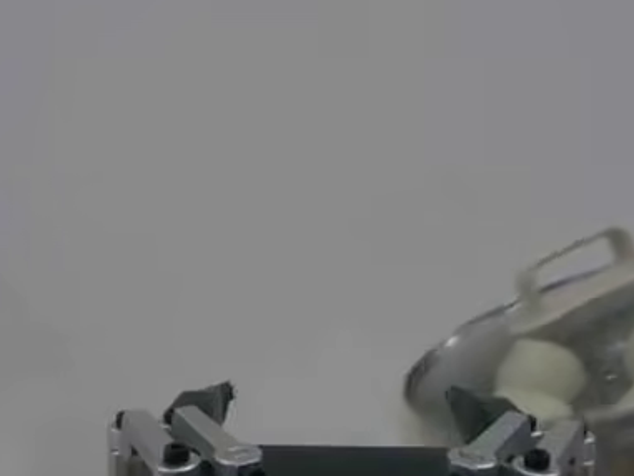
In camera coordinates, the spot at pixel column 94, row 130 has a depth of sixty-three centimetres.
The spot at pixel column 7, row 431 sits sixty-three centimetres from the camera.
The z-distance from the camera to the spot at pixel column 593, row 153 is sixty-four centimetres.
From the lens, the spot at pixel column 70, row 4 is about sixty-three centimetres away.
